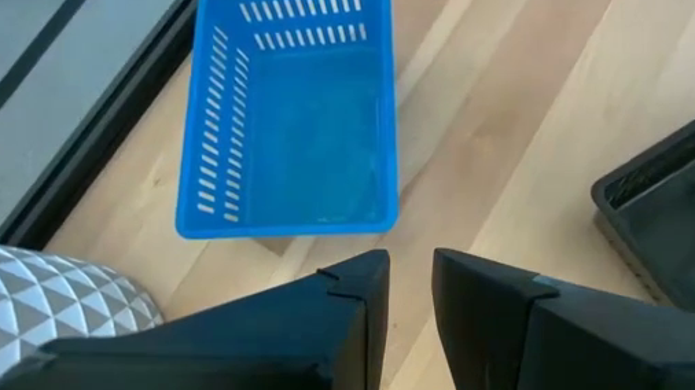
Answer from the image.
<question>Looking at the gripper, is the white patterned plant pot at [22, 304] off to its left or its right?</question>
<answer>Left</answer>
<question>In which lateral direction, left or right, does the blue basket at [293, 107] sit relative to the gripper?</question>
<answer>Left</answer>
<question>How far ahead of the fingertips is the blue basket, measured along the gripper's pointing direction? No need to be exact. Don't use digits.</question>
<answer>Twenty centimetres</answer>
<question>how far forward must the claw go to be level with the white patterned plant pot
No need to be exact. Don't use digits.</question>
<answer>Five centimetres</answer>
